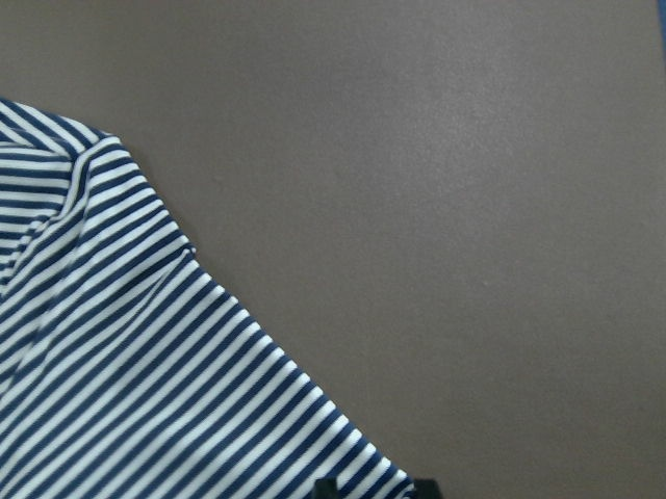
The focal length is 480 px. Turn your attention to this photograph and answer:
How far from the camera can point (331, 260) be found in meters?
0.18

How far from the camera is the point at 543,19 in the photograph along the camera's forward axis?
0.19m

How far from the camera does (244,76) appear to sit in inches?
7.70

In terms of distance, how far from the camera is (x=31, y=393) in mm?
165

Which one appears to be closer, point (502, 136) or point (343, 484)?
point (343, 484)

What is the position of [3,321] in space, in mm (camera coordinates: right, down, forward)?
(-117, 26, 169)

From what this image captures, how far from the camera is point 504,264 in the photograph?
172 millimetres

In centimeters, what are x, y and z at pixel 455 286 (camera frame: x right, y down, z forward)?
(4.3, 1.4, 17.1)

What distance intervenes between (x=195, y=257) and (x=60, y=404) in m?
0.07

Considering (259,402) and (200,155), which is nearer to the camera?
(259,402)

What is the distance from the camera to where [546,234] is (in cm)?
17.3

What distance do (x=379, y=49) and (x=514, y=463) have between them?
16.1cm

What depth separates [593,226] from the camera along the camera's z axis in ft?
0.57

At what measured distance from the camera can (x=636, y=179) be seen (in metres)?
0.17

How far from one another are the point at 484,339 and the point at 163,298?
113 mm

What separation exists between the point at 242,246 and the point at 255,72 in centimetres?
7.3

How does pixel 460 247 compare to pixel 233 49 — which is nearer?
pixel 460 247

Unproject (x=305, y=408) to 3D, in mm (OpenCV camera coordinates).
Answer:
(-10, 54, 163)

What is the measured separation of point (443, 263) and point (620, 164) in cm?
7.5

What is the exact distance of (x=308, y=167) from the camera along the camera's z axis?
0.606ft

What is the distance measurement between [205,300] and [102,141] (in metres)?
0.07
